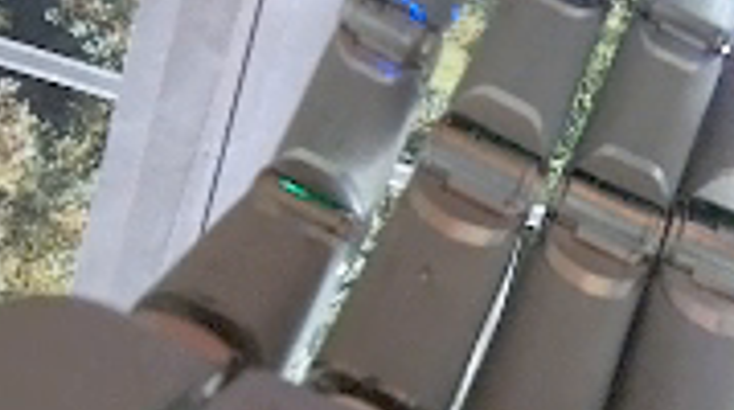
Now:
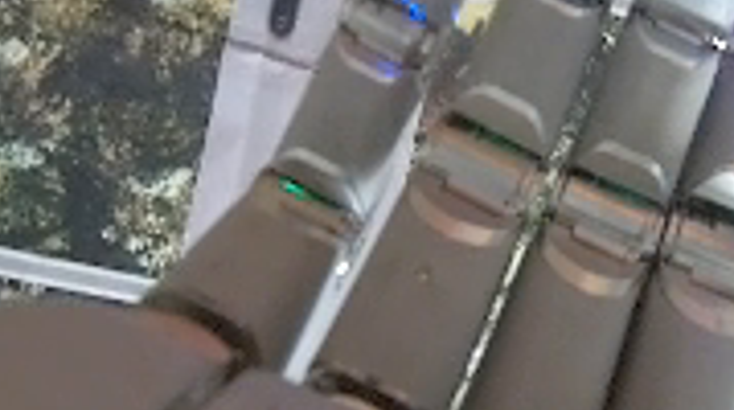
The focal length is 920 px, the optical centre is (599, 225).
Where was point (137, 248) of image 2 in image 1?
[82, 33]
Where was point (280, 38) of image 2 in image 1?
out of view
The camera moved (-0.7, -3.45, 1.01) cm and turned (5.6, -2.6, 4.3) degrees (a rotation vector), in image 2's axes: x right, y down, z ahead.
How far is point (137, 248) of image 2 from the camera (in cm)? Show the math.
Same point in image 1: (82, 33)
Lens distortion: small, but non-square pixels can throw off triangulation
Depth by eye ≈ 46.3 cm
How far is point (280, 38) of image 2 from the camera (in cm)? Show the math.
Same point in image 1: out of view, so can't triangulate
Depth by eye ≈ 47.2 cm
